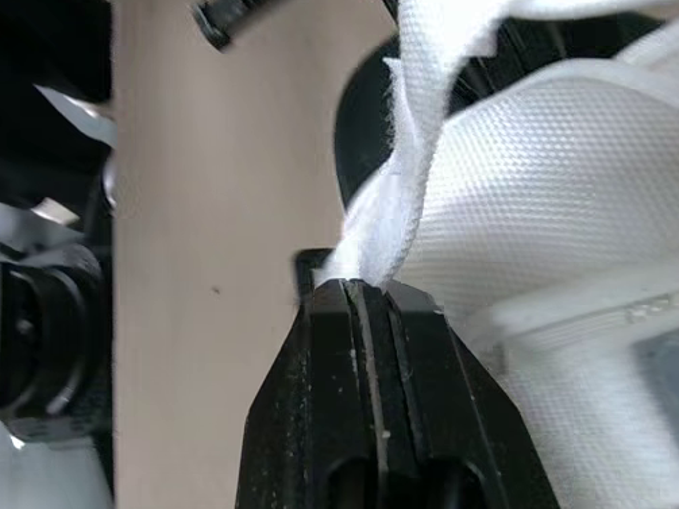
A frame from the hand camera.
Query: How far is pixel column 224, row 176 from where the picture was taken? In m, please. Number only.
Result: 0.186
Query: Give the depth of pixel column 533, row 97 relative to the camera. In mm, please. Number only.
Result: 104
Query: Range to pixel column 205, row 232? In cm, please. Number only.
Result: 18.6
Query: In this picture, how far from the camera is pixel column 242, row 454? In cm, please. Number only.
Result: 6.1
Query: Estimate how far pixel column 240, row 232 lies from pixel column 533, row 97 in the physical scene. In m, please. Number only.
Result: 0.107
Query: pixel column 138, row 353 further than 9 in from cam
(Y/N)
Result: N
